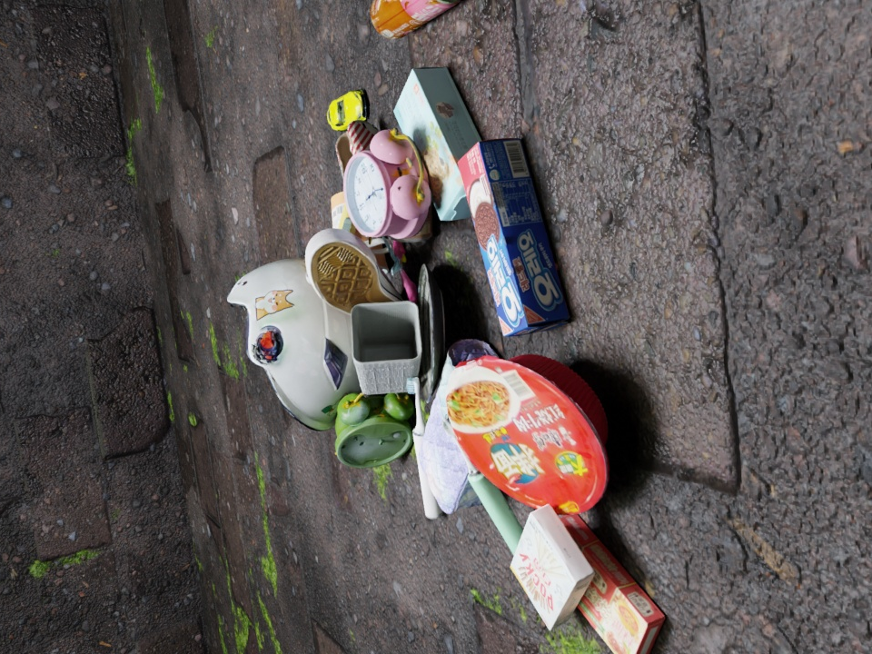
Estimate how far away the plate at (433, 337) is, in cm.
107.0
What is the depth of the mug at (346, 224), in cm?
122.5
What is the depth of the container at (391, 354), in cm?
113.5
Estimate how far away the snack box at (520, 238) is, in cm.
88.9
